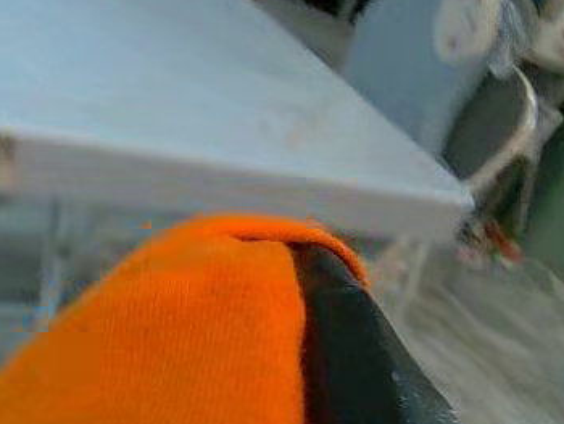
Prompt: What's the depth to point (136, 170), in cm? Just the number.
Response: 39.4

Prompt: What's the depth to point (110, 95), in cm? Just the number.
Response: 44.5

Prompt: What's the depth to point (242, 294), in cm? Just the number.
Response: 6.7

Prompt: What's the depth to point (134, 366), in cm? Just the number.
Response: 6.0

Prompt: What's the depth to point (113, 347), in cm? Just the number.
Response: 6.2

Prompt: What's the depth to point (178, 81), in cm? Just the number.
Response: 51.9

